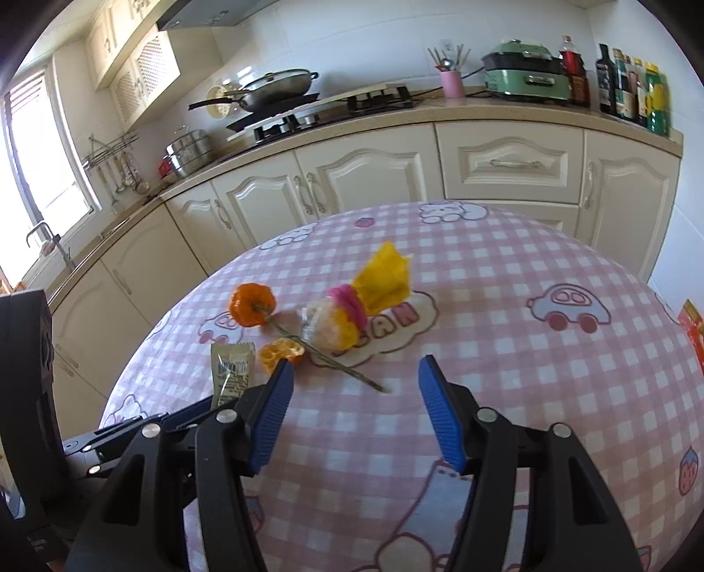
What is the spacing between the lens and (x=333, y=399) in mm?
158

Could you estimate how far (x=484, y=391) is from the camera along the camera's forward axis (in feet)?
0.44

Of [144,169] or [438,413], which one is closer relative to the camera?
[438,413]

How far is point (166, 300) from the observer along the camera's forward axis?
1.08m

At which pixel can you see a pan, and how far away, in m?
[273,88], 0.757 m

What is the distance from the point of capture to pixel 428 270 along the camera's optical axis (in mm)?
220

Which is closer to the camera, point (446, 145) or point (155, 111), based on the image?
point (446, 145)

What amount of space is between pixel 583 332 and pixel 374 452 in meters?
0.15

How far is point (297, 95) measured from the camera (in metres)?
0.82

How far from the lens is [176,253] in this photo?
44.11 inches

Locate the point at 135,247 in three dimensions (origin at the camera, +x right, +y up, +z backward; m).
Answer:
(-0.973, 0.210, -0.901)

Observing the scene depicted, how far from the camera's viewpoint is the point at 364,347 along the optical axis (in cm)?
18.1

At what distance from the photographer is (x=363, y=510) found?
10.3cm

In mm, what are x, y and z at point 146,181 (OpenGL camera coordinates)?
(-1387, 755, -1294)

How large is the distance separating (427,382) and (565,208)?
748 mm

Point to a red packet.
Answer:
(693,326)

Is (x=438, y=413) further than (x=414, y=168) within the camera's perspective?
No

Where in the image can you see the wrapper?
(231, 370)

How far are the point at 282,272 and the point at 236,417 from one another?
0.22 metres

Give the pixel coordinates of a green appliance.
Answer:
(524, 73)

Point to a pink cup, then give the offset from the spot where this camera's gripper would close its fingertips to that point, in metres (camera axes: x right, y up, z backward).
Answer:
(453,82), offset (0.356, 0.804, -0.577)

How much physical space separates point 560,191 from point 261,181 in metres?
0.90
